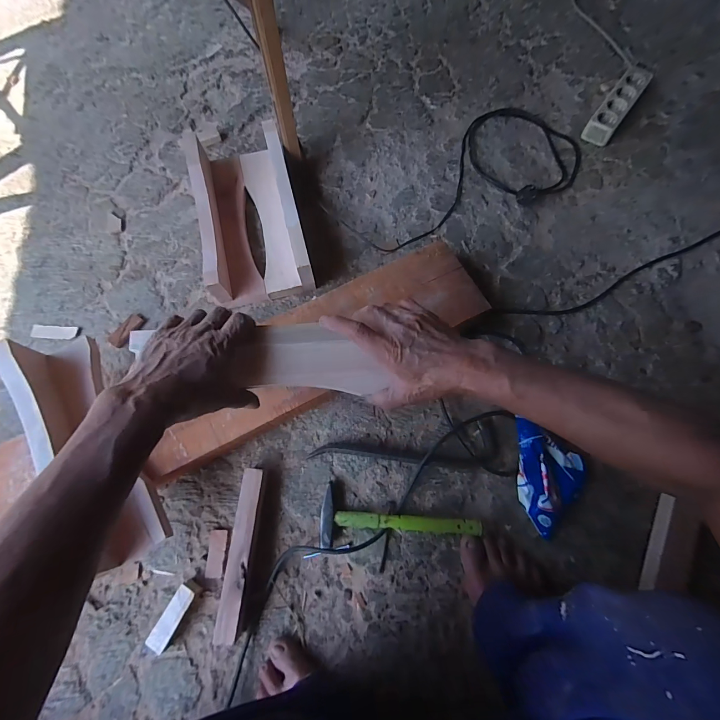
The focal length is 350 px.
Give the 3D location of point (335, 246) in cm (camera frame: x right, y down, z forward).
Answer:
(-4.8, -21.9, 68.0)

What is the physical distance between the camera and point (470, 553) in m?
0.51

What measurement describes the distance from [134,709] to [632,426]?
2.273 ft

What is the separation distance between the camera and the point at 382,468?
560 millimetres

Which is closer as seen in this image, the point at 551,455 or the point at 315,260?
the point at 551,455

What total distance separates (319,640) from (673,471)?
0.48m

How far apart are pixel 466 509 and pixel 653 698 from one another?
0.39 m

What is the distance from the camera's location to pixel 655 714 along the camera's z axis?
15.4 centimetres

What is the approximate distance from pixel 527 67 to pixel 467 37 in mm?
167

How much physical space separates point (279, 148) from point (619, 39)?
859mm

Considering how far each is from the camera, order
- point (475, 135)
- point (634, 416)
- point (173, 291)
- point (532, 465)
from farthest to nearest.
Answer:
point (475, 135) → point (173, 291) → point (532, 465) → point (634, 416)

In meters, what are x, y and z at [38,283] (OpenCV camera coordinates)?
(-0.598, -0.142, 0.654)

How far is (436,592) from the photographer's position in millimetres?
509

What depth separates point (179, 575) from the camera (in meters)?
0.52

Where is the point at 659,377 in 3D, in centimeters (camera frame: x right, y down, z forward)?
(51.3, 3.0, 60.3)

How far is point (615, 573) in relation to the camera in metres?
0.51

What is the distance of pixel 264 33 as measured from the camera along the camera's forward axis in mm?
493

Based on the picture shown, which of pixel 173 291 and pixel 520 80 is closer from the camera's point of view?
pixel 173 291

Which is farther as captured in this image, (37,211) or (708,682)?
(37,211)

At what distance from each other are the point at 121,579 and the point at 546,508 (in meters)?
0.63

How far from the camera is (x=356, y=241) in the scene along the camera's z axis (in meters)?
0.69

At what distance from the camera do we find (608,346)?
0.62m

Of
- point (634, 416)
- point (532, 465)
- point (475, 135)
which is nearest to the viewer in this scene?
point (634, 416)
